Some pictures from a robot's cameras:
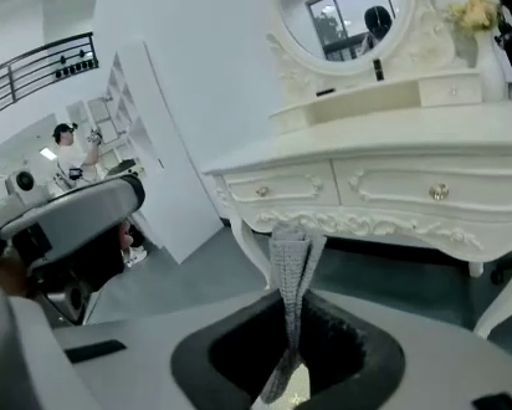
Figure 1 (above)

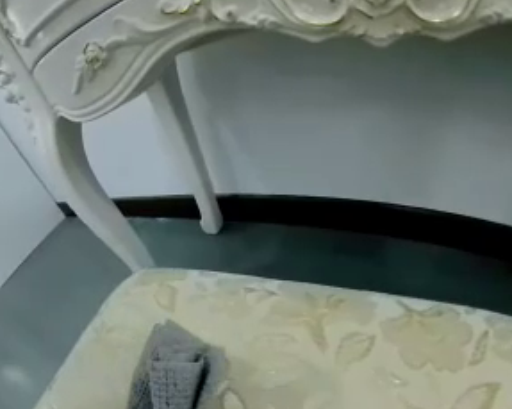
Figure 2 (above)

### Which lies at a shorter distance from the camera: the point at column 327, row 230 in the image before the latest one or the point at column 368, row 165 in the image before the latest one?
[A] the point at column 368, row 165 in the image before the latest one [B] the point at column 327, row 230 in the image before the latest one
[A] the point at column 368, row 165 in the image before the latest one

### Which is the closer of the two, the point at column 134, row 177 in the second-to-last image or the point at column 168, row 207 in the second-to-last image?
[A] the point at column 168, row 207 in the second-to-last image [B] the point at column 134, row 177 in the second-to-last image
[B] the point at column 134, row 177 in the second-to-last image

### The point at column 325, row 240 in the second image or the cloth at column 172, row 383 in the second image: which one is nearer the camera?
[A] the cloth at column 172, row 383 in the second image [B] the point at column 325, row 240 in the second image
[A] the cloth at column 172, row 383 in the second image

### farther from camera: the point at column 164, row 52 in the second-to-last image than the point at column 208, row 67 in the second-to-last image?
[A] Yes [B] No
[A] Yes

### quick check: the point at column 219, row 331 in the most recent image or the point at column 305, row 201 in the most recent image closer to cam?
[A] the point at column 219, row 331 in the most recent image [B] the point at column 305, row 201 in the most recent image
[A] the point at column 219, row 331 in the most recent image

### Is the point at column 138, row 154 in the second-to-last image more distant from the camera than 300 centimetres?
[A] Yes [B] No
[B] No

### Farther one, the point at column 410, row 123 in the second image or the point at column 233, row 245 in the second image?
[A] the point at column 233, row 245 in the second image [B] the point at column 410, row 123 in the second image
[A] the point at column 233, row 245 in the second image

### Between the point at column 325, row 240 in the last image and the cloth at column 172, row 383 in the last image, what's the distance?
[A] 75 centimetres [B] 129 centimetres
[A] 75 centimetres

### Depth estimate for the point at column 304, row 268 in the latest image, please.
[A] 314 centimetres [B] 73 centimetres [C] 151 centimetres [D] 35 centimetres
[B] 73 centimetres

